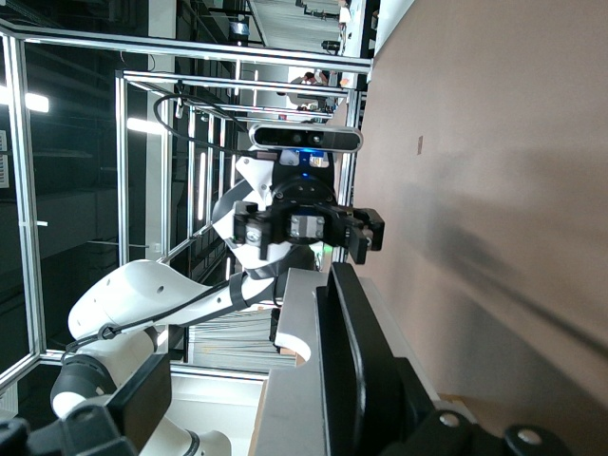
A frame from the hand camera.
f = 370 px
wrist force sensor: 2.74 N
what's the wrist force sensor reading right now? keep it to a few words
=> 2.74 N
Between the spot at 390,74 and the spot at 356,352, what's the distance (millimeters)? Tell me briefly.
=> ~847 mm
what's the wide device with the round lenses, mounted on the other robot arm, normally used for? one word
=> seeing
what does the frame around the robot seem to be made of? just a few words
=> silvery metal, probably aluminum
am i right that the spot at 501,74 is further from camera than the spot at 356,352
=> Yes.
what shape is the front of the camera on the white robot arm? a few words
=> wide rounded rectangle
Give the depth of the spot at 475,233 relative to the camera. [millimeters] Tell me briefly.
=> About 384 mm.
